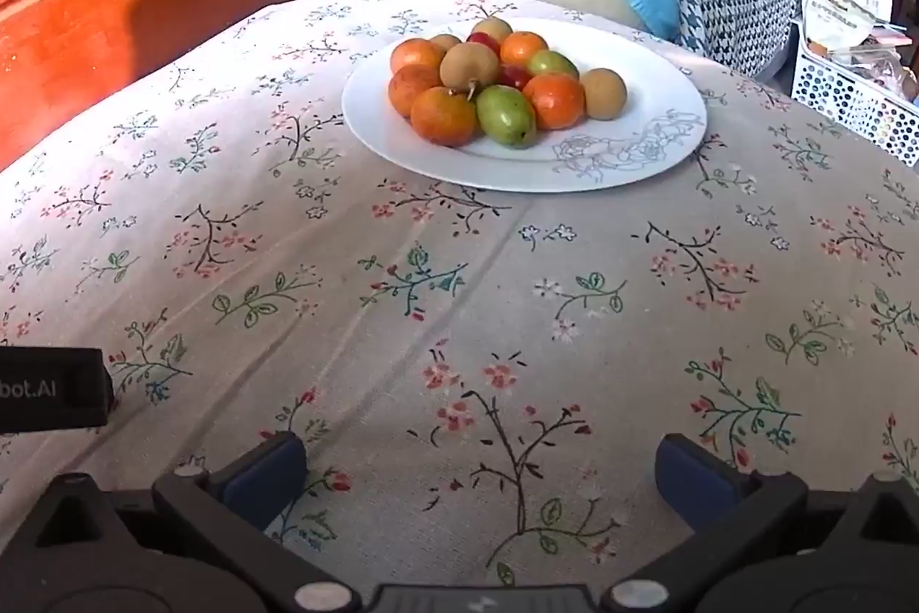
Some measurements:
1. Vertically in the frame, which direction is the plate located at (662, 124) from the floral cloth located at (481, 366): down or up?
up
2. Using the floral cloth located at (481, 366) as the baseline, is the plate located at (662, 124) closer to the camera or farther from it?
farther
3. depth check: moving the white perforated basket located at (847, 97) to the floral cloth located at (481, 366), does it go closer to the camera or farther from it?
closer
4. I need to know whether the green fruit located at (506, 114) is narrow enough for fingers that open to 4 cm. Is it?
Yes
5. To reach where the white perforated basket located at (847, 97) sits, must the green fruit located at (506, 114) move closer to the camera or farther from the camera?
farther
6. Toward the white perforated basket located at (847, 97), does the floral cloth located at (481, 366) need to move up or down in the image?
up
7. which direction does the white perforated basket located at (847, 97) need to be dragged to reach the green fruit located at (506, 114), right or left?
left
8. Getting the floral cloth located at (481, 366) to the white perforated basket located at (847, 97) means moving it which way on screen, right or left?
right
